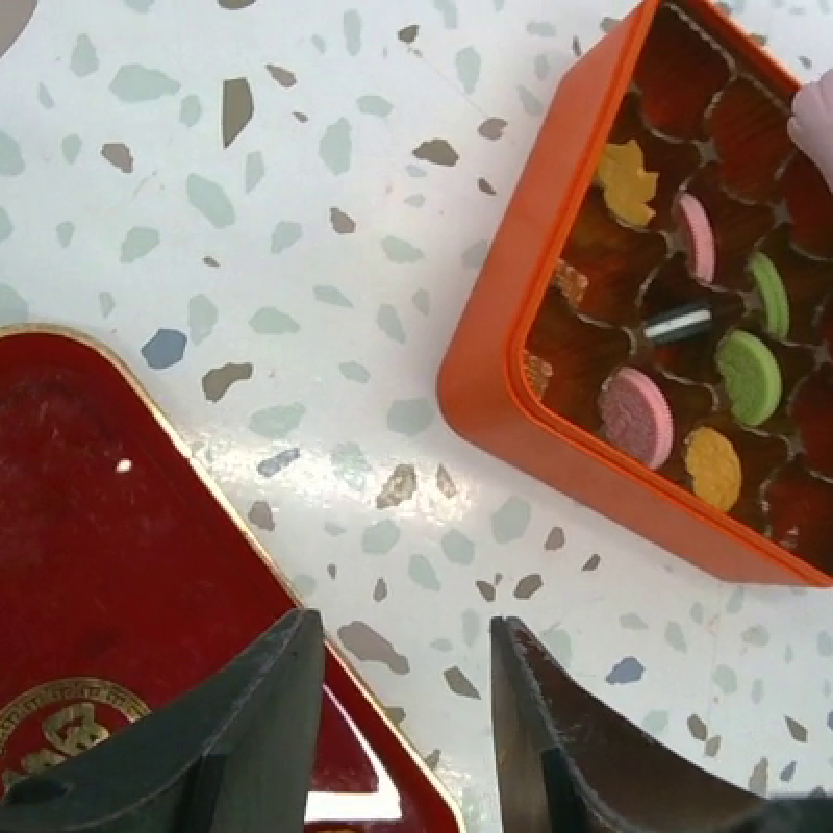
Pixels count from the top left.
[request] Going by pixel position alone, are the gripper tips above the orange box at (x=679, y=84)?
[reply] No.
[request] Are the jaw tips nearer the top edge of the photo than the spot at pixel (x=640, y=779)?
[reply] Yes.
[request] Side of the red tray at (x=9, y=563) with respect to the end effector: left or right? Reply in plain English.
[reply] Left for the red tray.
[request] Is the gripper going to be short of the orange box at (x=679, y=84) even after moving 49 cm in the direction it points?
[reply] no
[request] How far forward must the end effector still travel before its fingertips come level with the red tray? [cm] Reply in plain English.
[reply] About 7.0 cm, forward only.
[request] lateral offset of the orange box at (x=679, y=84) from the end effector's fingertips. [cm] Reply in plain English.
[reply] I'd say 10.2 cm to the right.
